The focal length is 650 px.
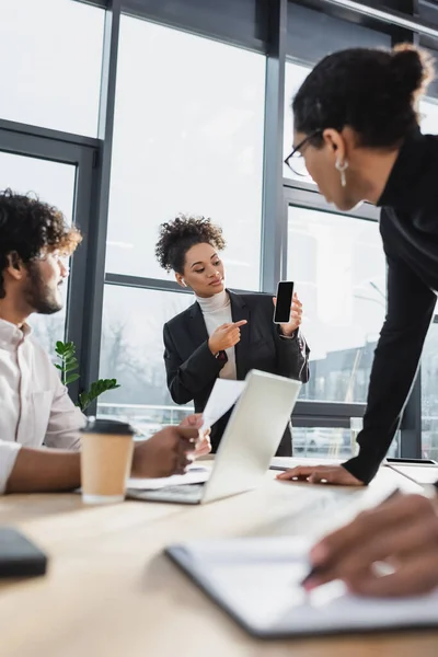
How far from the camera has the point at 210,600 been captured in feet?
1.57

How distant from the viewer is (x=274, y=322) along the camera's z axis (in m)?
2.42

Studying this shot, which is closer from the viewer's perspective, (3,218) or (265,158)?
(3,218)

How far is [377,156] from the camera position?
1.32 meters

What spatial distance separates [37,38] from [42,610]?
11.1 feet

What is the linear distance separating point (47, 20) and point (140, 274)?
1385 millimetres

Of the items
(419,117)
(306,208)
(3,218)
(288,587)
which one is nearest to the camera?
(288,587)

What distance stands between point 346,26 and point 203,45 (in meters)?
1.08

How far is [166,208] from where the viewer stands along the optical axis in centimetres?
342

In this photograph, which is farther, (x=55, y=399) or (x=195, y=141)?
(x=195, y=141)

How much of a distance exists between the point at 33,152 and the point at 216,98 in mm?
1147

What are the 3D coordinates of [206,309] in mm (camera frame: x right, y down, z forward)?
(-51, -78, 2613)

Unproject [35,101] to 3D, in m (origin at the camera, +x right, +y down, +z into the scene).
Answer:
(-0.91, -1.13, 3.22)

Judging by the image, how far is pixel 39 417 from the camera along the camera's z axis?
1441 millimetres

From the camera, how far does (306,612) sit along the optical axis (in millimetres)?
437

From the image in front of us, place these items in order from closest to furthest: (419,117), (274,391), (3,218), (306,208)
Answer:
(274,391) < (419,117) < (3,218) < (306,208)

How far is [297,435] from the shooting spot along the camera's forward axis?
3615 mm

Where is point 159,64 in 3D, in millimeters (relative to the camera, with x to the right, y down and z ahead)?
(-330, -1462, 3568)

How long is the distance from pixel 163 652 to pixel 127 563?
0.72 feet

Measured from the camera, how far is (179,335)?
255cm

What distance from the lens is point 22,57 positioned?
126 inches

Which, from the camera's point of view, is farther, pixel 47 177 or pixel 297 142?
pixel 47 177

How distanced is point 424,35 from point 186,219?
2.53 meters
